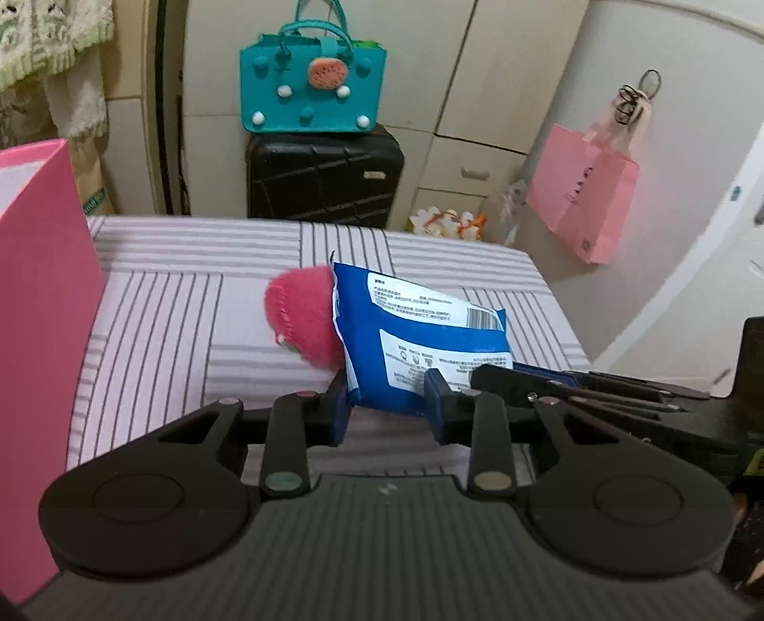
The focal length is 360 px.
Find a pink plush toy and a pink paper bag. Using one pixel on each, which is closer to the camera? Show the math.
Pink plush toy: at (306, 325), depth ≈ 18.9 cm
Pink paper bag: at (581, 200), depth ≈ 73.7 cm
Comparison: 18.9 < 73.7
Answer: pink plush toy
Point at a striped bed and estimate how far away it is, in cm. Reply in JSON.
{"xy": [168, 311], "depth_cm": 19.7}
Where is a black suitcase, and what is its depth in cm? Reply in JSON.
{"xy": [324, 181], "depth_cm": 74.4}
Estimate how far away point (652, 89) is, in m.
0.546
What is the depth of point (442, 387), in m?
0.124
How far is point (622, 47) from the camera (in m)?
0.609
